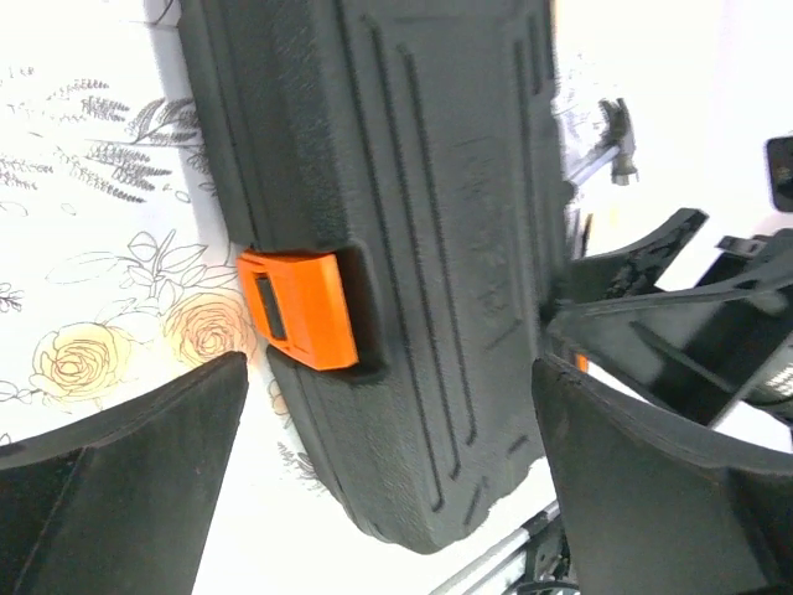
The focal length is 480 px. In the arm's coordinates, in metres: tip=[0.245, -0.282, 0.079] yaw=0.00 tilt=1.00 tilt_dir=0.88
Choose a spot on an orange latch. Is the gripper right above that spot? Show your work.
Orange latch: at (295, 300)
Going straight down, the gripper lands at: (380, 362)
Gap right in the picture ≈ -0.018 m
Gap up in the picture ≈ 0.019 m
Picture right, in the arm's axes = (cos(yaw), sin(yaw)) = (cos(0.00), sin(0.00)) = (1.000, 0.000)
Picture up, in the arm's axes = (-sin(yaw), cos(yaw)) = (0.000, 1.000)
Move = gap right × picture right + gap up × picture up = -0.018 × (1.000, 0.000) + 0.019 × (0.000, 1.000) = (-0.018, 0.019) m
New position = tip + move = (0.245, -0.282) + (-0.018, 0.019) = (0.227, -0.263) m
Length of the move = √((-0.018)² + 0.019²) = 0.026 m
Lined up (within 0.02 m)? 0.026 ≥ 0.02, so no
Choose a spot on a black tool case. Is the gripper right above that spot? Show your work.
Black tool case: at (381, 133)
Going straight down, the gripper lands at: (380, 362)
Gap right in the picture ≈ 0.000 m
Gap up in the picture ≈ 0.068 m
Picture right, in the arm's axes = (cos(yaw), sin(yaw)) = (cos(0.00), sin(0.00)) = (1.000, 0.000)
Picture up, in the arm's axes = (-sin(yaw), cos(yaw)) = (0.000, 1.000)
Move = gap right × picture right + gap up × picture up = 0.000 × (1.000, 0.000) + 0.068 × (0.000, 1.000) = (0.000, 0.068) m
New position = tip + move = (0.245, -0.282) + (0.000, 0.068) = (0.245, -0.214) m
Length of the move = √(0.000² + 0.068²) = 0.068 m
Lined up (within 0.02 m)? 0.068 ≥ 0.02, so no
